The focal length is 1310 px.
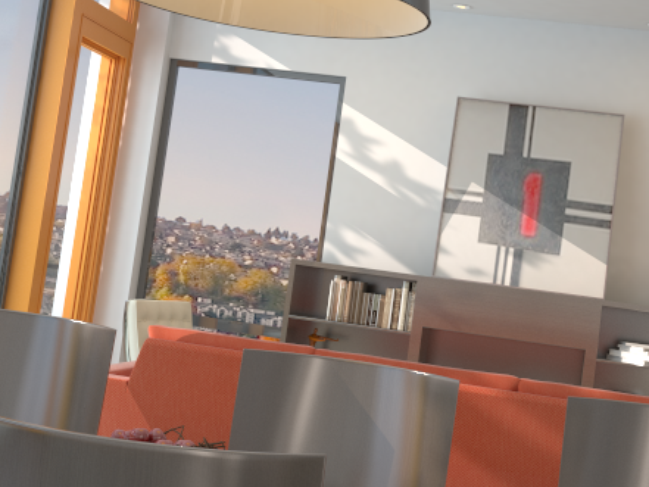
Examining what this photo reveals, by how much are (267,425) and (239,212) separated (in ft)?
23.5

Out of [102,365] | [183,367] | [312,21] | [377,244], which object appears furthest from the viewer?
[377,244]

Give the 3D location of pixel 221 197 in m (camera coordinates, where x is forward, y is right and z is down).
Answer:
(10.02, -0.79, -0.35)

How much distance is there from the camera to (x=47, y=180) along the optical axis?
868 centimetres

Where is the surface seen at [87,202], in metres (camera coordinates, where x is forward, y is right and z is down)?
(9.73, -1.76, -0.31)

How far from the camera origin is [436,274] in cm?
927

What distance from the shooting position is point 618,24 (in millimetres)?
9325

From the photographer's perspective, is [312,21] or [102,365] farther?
[102,365]

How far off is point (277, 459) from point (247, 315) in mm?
8549

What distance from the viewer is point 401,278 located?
9527 mm

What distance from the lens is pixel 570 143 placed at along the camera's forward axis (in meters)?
9.32

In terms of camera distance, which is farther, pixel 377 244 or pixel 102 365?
pixel 377 244

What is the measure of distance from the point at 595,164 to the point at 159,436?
24.4 feet

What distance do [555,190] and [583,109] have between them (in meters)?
0.69

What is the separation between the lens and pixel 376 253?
9719mm

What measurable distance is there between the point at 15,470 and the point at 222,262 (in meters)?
8.61

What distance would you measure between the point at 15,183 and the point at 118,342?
178 centimetres

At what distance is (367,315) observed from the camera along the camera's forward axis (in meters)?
9.17

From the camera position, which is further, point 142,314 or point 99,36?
point 99,36

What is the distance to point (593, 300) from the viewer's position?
876cm

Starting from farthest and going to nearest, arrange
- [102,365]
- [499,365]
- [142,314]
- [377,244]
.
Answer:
[377,244], [499,365], [142,314], [102,365]

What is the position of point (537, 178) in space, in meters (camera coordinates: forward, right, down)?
(9.30, 1.52, -0.46)

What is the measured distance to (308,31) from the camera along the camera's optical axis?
97.9 inches
